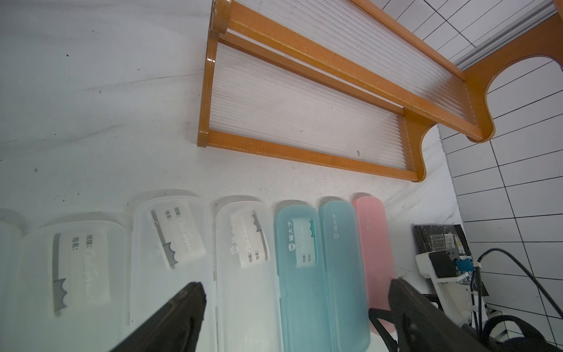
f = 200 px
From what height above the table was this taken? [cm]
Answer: 27.6 centimeters.
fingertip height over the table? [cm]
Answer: 18.3 centimeters.
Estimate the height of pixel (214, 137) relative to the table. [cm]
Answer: 1.9 centimeters.
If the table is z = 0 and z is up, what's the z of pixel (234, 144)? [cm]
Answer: 2.0 centimeters.
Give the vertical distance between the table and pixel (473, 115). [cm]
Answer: 15.6 centimeters.
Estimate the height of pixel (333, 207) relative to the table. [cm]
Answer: 1.6 centimeters.
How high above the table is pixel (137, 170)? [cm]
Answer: 0.0 centimeters.
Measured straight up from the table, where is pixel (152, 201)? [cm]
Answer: 0.0 centimeters.
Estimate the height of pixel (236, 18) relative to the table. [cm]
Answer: 15.4 centimeters.
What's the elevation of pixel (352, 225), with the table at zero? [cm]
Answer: 1.6 centimeters.
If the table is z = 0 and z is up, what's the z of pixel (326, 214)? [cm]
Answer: 1.6 centimeters.
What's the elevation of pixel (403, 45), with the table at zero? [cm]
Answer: 15.2 centimeters.
